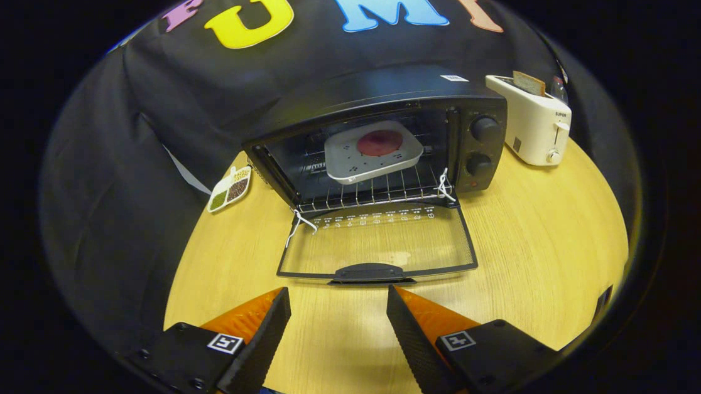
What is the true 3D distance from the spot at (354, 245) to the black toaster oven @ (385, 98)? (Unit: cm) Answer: I get 23.5 centimeters.
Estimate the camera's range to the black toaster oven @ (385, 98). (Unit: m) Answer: 0.194 meters or so.
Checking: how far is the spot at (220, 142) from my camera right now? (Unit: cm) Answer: 66.4 centimeters.
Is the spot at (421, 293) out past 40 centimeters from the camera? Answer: No
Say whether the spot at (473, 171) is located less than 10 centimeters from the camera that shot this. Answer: No
